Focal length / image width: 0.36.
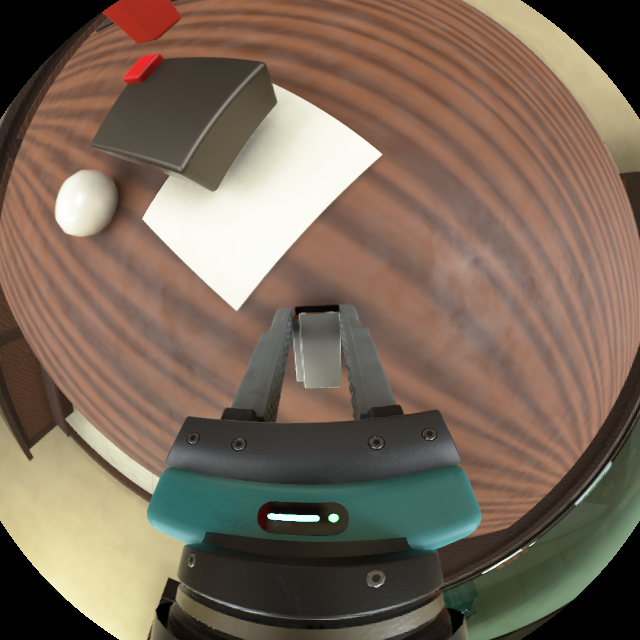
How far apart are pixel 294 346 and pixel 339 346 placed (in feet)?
0.10

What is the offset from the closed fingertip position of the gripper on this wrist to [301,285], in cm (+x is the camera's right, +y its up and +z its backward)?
(-1.2, 2.4, -1.1)

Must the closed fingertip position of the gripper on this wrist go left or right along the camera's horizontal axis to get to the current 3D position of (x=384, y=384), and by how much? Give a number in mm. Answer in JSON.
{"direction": "right", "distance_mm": 29}

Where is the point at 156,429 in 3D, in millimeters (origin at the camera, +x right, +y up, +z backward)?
(-220, -148, -226)

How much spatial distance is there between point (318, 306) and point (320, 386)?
0.06 m

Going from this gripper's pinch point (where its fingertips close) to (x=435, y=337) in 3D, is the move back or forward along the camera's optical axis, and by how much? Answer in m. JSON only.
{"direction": "forward", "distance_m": 0.022}

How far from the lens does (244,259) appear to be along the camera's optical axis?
171 millimetres

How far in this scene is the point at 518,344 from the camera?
19.3 cm

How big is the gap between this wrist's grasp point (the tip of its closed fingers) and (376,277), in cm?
5.8

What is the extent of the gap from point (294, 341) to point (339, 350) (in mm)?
32

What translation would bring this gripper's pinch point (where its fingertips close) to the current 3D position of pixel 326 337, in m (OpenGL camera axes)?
(0.007, -0.015, 0.013)

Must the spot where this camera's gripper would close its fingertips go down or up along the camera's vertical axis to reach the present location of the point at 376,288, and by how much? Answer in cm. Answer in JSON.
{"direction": "up", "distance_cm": 2.2}

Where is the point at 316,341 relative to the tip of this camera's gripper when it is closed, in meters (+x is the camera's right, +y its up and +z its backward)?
(0.000, -0.018, 0.012)

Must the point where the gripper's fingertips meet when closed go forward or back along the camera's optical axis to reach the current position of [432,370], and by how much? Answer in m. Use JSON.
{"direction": "forward", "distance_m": 0.031}

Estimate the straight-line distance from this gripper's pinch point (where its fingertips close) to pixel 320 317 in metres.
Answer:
0.02

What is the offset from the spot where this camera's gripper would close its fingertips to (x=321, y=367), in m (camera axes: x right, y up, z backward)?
(0.004, -0.037, 0.007)

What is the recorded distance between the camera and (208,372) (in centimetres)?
20.0

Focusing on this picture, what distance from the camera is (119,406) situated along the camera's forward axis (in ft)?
0.72

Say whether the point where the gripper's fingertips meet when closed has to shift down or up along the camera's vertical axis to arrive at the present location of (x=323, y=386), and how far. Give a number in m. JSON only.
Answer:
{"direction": "down", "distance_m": 0.053}

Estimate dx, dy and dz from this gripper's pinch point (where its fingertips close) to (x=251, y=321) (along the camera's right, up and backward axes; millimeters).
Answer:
(-55, -4, -19)
